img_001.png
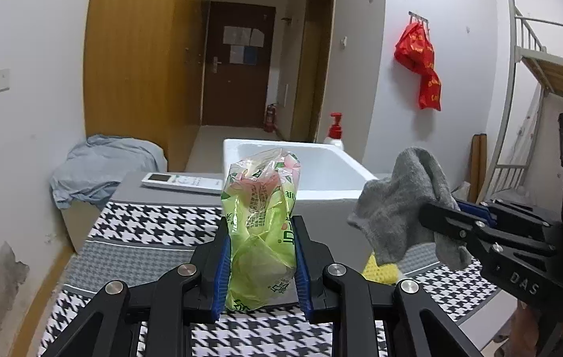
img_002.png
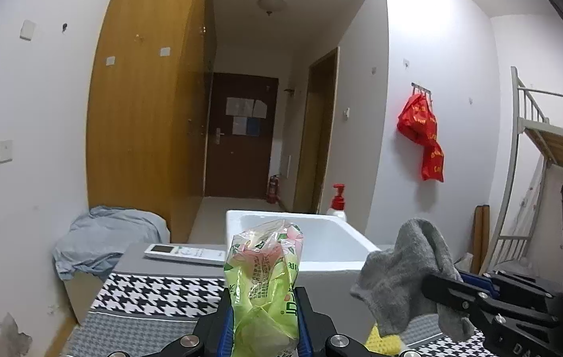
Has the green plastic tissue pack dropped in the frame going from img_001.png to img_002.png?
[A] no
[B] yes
B
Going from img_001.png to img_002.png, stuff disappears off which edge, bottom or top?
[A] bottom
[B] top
A
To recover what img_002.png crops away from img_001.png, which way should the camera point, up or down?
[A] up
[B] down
B
